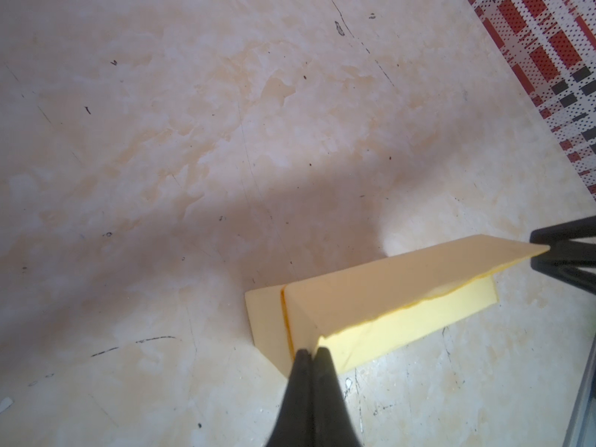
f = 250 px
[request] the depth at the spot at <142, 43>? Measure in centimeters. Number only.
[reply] 23.4
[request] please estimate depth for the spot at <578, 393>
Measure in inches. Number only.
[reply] 12.4
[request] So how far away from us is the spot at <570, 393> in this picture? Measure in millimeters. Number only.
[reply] 310
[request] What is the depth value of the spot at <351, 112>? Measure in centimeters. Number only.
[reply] 30.0
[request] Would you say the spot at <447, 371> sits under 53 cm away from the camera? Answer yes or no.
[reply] yes
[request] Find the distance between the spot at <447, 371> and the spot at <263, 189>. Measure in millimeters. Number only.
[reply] 258
